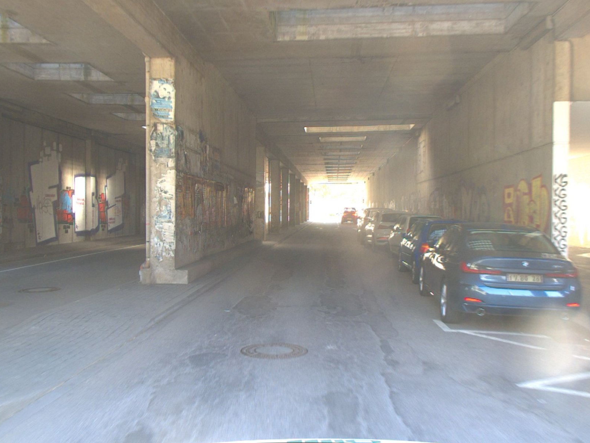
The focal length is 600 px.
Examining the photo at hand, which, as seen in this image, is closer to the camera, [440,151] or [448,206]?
[448,206]

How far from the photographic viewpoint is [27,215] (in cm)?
2275

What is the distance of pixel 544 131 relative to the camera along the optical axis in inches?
465

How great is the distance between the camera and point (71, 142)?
2658 centimetres

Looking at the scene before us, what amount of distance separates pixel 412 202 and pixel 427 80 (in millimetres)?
13183

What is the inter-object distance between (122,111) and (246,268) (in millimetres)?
9316

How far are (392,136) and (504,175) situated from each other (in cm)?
1526

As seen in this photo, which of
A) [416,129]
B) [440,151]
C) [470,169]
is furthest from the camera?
[416,129]

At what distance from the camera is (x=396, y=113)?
77.7ft

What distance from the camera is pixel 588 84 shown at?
36.5ft

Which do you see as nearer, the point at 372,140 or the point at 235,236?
the point at 235,236

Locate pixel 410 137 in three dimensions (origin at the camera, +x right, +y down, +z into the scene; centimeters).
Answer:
(595, -408, 3043)

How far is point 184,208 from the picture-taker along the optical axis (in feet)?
40.1

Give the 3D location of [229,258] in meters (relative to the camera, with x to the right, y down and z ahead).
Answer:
(-1.78, 0.95, 16.33)

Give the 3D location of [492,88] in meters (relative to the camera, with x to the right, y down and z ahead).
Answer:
(5.13, -3.30, 15.36)

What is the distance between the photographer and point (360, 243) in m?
28.1

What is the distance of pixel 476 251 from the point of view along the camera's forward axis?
27.1ft

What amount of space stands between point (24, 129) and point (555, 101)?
61.9ft

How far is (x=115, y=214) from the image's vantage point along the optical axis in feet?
104

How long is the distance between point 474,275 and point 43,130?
20666 mm

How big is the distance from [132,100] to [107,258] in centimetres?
525

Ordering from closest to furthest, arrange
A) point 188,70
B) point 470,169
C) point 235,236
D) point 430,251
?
point 430,251, point 188,70, point 470,169, point 235,236

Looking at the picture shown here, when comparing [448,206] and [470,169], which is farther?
[448,206]
